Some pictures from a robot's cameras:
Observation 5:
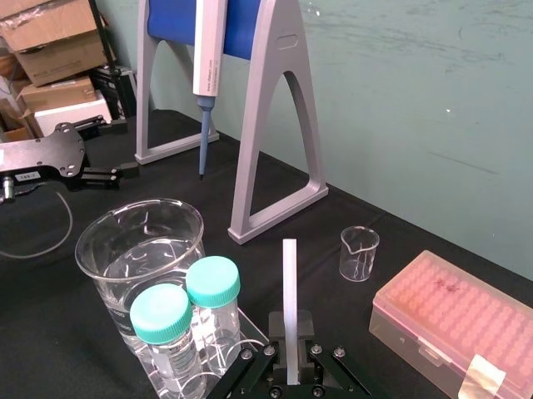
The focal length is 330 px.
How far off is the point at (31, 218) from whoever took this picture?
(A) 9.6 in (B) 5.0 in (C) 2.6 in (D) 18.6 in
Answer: D
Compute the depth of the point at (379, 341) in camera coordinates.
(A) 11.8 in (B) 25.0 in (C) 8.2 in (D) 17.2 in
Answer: A
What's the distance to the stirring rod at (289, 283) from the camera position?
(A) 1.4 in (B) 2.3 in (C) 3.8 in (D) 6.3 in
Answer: D
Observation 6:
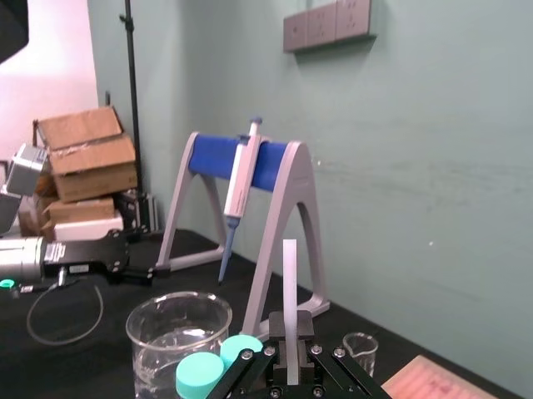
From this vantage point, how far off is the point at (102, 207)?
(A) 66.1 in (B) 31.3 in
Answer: A
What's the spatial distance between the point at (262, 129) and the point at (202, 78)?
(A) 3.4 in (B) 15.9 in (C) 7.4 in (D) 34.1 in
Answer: B
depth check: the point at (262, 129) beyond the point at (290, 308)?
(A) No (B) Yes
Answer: B
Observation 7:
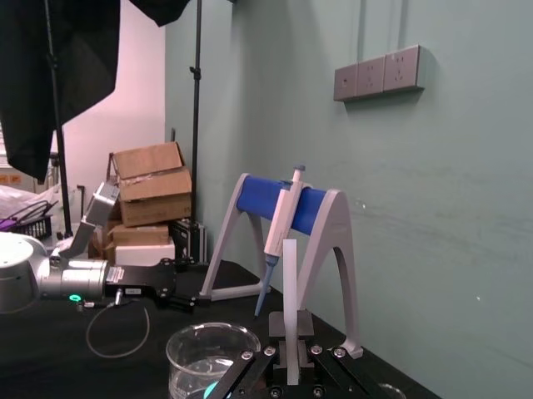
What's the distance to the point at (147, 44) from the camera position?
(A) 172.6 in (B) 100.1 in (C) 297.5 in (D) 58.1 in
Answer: B
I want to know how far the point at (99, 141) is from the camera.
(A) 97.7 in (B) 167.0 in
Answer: A
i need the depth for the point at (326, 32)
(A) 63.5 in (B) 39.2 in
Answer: B
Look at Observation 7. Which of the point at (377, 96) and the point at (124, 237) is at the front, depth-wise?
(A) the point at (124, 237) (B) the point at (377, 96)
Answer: B
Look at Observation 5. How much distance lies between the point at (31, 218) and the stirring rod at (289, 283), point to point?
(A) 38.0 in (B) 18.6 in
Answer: B
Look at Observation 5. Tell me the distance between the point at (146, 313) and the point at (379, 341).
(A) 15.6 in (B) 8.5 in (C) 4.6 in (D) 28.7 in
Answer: B
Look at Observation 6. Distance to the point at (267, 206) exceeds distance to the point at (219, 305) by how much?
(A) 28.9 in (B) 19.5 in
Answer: A
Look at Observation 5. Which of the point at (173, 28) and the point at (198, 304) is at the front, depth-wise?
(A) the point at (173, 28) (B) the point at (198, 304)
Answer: B
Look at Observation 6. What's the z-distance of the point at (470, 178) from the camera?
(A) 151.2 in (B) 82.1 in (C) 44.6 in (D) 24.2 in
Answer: D
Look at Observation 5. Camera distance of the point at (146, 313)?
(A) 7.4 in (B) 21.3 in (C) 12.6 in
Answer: A
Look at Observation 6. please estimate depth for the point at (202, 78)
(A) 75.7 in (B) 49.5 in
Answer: B
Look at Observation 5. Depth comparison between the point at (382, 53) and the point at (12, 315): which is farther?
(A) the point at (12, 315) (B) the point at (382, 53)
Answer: B
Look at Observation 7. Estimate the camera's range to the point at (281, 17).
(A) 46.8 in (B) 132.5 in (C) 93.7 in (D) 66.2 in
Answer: A
